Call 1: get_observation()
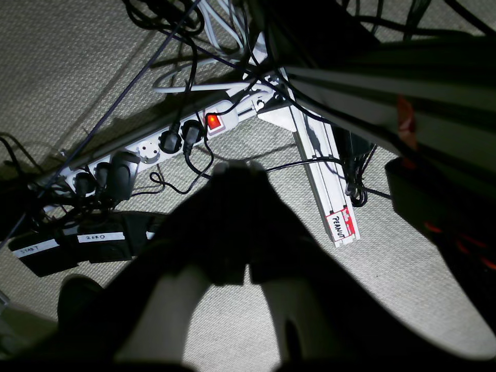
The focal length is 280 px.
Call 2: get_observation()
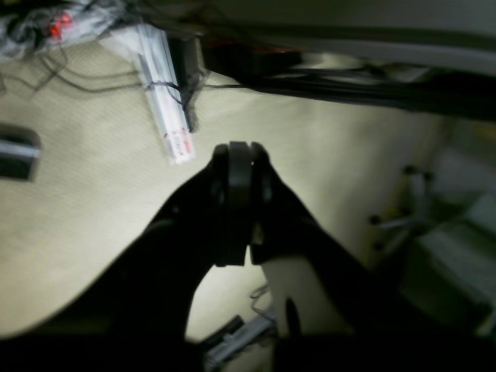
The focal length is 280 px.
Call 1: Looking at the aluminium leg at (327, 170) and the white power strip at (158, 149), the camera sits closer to the white power strip.
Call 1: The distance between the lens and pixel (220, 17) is 47.9 centimeters.
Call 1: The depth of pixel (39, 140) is 53.0 centimeters.
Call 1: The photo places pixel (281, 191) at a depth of 64.5 centimeters.
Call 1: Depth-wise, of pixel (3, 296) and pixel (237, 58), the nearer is pixel (237, 58).
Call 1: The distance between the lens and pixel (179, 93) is 51.8 centimeters.
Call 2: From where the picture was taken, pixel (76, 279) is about 78.3 centimeters away.
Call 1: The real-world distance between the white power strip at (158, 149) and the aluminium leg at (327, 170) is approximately 34.4 centimeters.
